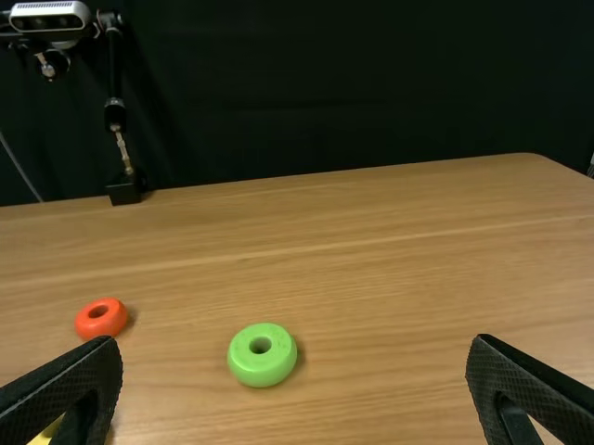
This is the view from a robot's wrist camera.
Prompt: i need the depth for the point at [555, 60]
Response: About 65.8 centimeters

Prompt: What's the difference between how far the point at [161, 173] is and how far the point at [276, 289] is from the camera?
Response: About 37.8 centimeters

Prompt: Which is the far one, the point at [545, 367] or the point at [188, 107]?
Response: The point at [188, 107]

